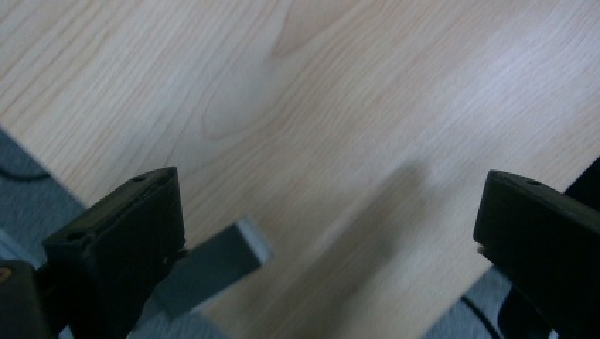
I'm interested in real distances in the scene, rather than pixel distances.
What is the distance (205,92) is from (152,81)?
0.074 ft

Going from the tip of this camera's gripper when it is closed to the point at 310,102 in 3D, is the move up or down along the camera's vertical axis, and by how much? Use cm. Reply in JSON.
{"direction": "up", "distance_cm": 3.4}

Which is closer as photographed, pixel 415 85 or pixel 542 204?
pixel 542 204

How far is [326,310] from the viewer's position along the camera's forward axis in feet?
0.409

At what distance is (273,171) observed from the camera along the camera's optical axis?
12.3 centimetres

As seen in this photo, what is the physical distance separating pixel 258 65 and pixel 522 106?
0.106m

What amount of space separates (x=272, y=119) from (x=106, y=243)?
7.6cm

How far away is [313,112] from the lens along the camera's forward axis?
0.122 meters

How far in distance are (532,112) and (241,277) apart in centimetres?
13.3

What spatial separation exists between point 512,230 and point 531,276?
1.1 cm

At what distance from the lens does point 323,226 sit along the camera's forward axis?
0.123 meters

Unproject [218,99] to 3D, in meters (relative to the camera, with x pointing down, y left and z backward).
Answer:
(-0.028, 0.033, -0.123)

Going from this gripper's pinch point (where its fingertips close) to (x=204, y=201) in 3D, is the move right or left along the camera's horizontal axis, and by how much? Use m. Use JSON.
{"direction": "left", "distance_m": 0.048}

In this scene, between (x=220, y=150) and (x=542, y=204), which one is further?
(x=220, y=150)

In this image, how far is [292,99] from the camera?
0.401 ft

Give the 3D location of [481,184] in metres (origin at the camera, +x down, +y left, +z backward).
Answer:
(0.006, -0.072, -0.121)

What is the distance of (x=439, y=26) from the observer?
0.120 meters

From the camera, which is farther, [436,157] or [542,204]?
[436,157]

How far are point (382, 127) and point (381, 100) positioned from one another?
1.1cm

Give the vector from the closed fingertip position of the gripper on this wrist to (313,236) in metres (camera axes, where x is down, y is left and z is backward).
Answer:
(0.019, 0.004, -0.010)

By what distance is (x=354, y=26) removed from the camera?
0.121m

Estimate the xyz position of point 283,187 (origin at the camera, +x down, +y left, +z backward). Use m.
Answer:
(0.007, 0.007, -0.123)

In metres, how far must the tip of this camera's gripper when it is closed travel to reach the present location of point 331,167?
0.013

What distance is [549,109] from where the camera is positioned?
119 millimetres

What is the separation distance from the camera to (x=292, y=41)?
0.400ft
